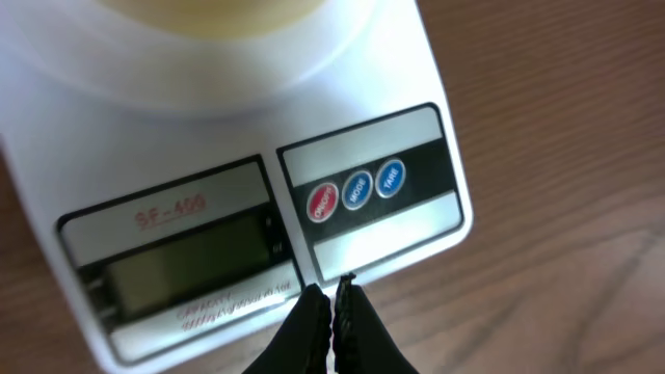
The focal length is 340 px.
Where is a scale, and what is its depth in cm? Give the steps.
Pixel: (215, 196)
Edges: (23, 204), (435, 69)
Size in the image = √((435 − 23)² + (204 − 69)²) = 434 px
Actual size ≈ 15.1 cm
Distance from the camera = focal length × actual size ÷ size in the image = 340 × 15.1 ÷ 434 = 11.8 cm
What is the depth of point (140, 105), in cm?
10.8
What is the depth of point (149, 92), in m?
0.11
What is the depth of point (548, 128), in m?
0.18
